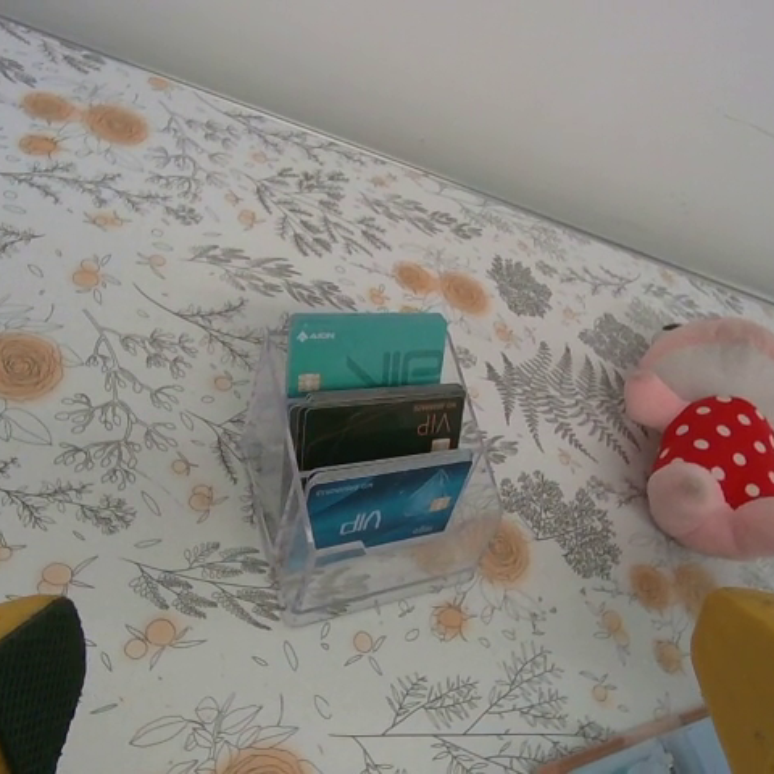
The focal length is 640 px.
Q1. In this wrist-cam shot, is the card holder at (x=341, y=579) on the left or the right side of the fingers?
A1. left

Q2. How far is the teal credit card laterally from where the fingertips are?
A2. left by 1.2 centimetres

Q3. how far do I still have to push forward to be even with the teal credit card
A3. 21.3 centimetres

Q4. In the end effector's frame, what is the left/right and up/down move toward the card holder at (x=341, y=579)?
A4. left by 1.8 centimetres, down by 13.1 centimetres

